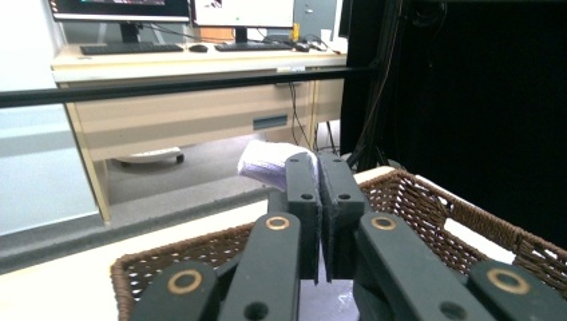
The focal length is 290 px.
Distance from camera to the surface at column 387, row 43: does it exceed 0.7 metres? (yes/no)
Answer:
Yes.
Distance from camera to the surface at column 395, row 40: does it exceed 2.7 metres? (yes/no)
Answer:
No.
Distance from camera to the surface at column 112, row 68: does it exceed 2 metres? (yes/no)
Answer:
No.
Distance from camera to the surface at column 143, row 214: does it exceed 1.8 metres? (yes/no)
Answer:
No.
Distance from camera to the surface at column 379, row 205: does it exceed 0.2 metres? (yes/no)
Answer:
Yes.
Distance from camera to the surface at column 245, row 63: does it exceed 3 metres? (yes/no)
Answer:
No.
